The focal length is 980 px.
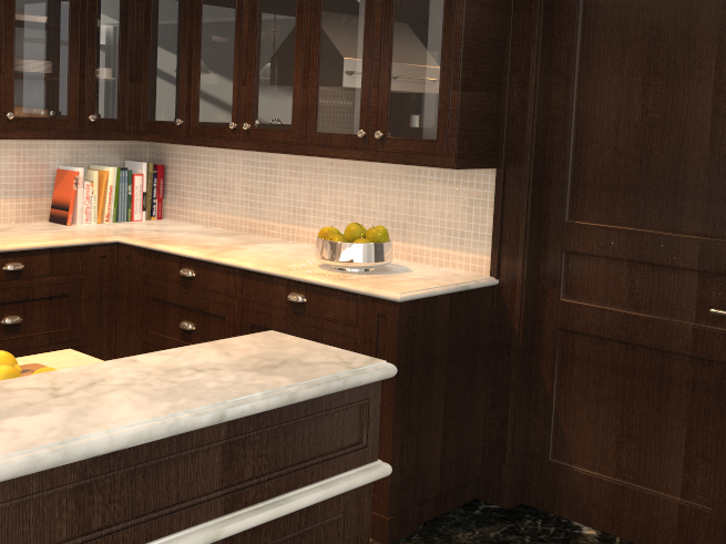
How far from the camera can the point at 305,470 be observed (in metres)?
1.66

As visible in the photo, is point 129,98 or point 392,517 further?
point 129,98

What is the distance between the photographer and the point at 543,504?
3.96m

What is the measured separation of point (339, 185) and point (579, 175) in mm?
1148

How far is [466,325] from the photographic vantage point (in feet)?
12.5

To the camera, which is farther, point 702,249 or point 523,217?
point 523,217

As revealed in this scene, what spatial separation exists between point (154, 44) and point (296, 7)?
996 mm

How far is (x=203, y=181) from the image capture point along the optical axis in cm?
503

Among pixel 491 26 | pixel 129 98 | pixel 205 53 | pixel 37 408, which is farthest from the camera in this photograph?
pixel 129 98

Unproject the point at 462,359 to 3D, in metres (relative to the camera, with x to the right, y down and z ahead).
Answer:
(0.38, 0.33, 3.82)

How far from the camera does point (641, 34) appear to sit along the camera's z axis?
3513 millimetres

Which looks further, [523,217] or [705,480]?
[523,217]

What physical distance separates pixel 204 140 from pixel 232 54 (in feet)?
1.42

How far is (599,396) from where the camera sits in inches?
149

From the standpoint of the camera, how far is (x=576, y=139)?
3.72 meters

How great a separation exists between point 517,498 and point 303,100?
6.04 feet

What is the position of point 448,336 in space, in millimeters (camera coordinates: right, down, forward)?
(320, 239, 3721)

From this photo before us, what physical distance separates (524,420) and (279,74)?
1767 mm

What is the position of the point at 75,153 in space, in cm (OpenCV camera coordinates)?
(-148, -61, 498)

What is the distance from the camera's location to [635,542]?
3722 millimetres

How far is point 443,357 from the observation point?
372 centimetres

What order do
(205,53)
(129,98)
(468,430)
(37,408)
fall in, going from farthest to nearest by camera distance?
(129,98)
(205,53)
(468,430)
(37,408)

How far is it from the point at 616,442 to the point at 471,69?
149 centimetres
